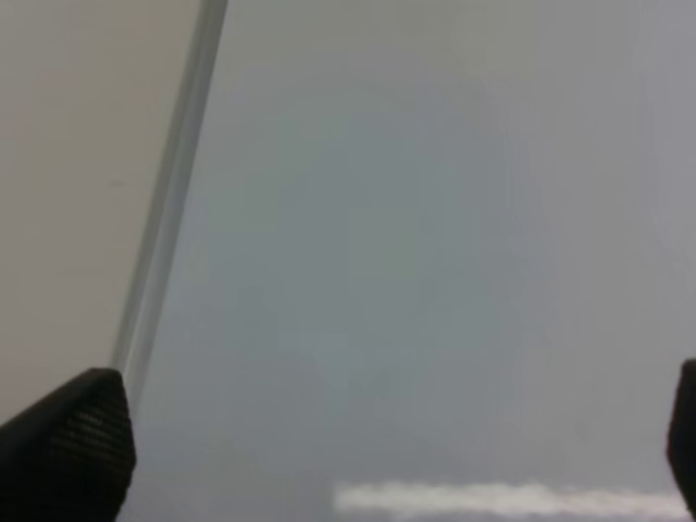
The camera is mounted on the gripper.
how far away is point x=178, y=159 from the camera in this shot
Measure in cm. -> Approx. 45.0 centimetres
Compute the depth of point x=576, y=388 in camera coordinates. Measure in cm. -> Approx. 38.2 centimetres
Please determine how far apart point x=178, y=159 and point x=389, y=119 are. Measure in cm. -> Approx. 14.6 centimetres
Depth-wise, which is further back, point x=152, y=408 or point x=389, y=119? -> Point x=389, y=119
